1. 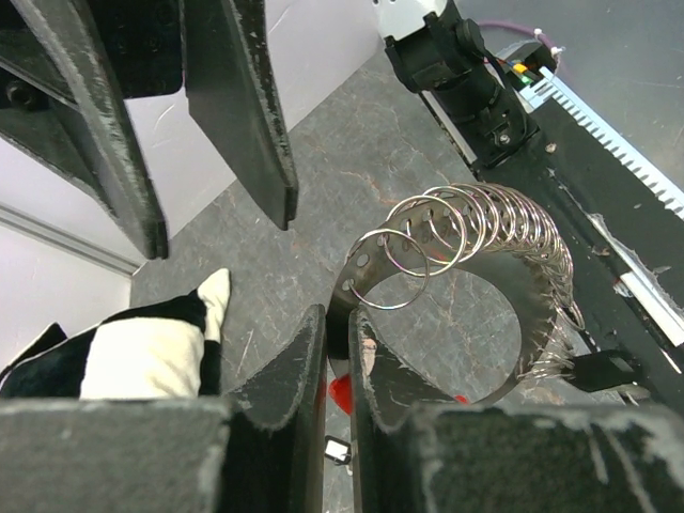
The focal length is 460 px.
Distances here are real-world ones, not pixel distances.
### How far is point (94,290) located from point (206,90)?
~94.2 cm

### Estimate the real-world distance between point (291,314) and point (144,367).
19.6 cm or so.

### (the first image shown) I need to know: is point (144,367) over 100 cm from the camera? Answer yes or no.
no

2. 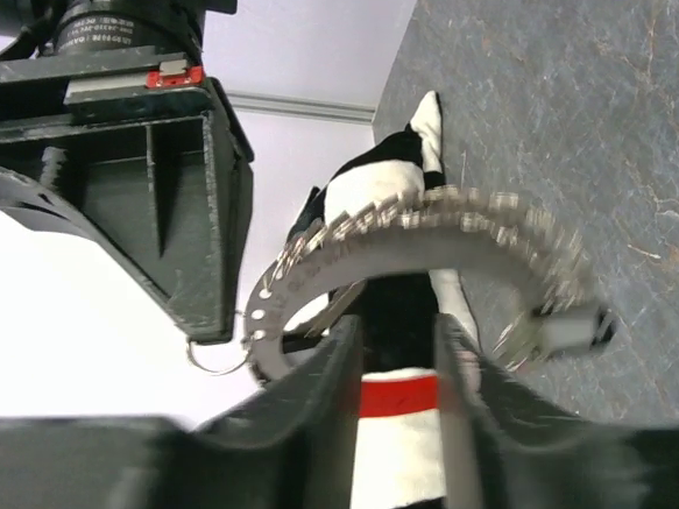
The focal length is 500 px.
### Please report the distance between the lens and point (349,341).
Looks like 12.1 cm.

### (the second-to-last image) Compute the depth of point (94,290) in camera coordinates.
It's 94.7 cm away.

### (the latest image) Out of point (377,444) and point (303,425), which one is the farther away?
point (377,444)

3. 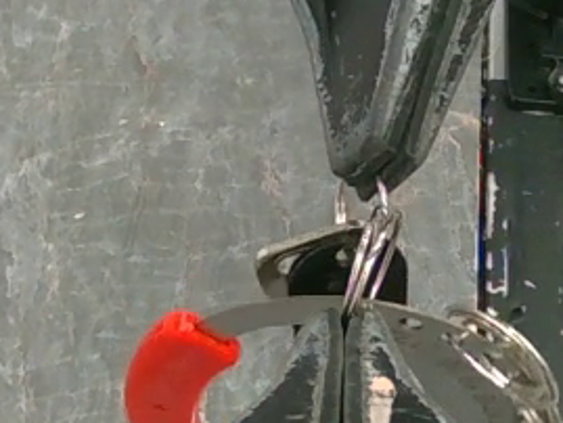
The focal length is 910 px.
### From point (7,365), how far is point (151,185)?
About 13.0 cm.

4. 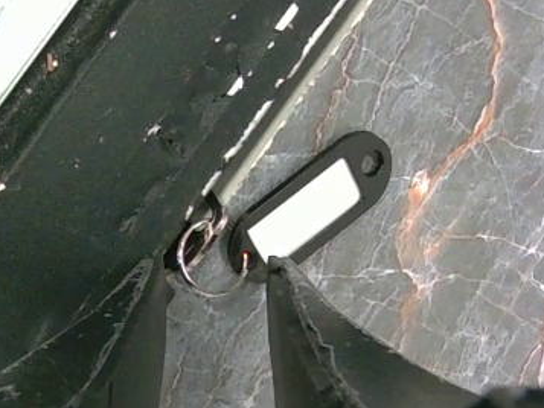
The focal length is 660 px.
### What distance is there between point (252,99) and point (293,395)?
Roughly 8.0 cm.

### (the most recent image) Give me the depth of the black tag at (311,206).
16.2 cm or so.

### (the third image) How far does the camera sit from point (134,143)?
Around 55.2 cm.

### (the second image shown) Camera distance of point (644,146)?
About 35.7 cm from the camera.

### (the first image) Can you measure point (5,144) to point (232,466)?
My estimate is 96.5 cm.

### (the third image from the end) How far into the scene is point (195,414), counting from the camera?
It's 79.6 cm away.

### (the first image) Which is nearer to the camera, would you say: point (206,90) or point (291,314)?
Point (206,90) is closer.

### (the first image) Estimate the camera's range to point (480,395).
42.1 cm or so.

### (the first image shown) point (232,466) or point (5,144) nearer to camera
Point (232,466) is nearer.

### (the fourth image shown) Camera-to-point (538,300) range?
Estimated at 20.5 cm.

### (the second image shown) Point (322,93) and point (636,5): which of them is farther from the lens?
Point (322,93) is further.

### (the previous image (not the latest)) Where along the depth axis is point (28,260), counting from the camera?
Depth: 50.4 cm.

